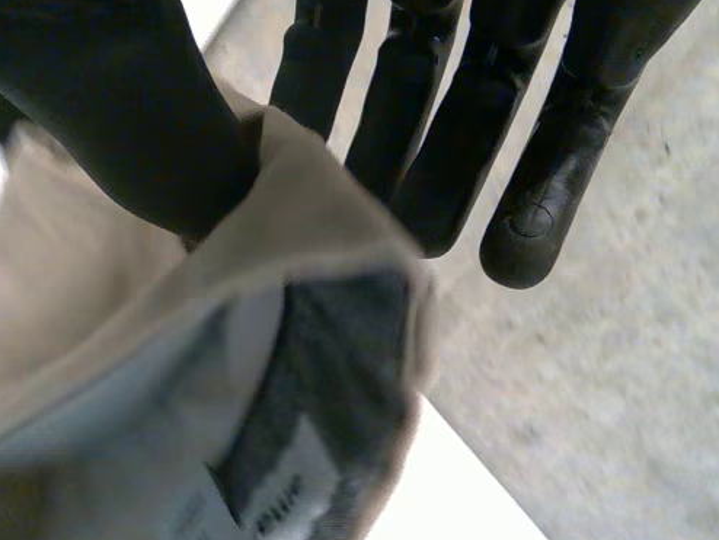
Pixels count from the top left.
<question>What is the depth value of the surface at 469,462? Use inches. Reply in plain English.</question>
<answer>28.6 in, roughly.</answer>
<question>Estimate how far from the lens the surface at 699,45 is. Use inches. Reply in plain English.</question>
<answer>That's 25.5 in.</answer>
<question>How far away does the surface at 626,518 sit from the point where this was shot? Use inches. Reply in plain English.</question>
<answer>Roughly 26.6 in.</answer>
